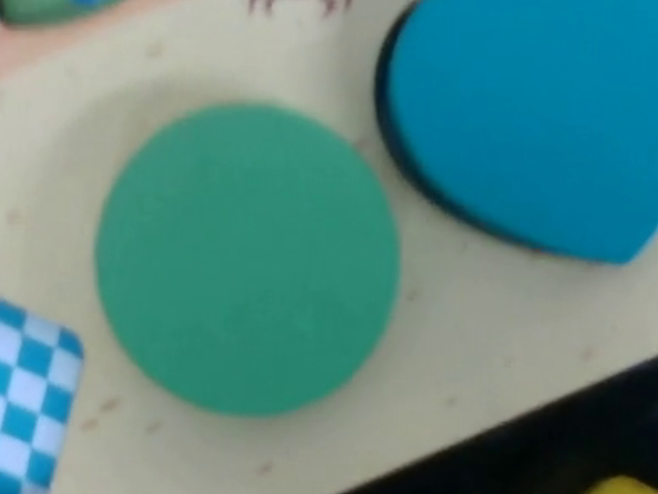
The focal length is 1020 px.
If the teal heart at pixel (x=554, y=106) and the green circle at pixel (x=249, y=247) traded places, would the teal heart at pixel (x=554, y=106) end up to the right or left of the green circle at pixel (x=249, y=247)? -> left
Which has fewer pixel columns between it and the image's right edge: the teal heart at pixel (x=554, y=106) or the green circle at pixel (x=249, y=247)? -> the teal heart
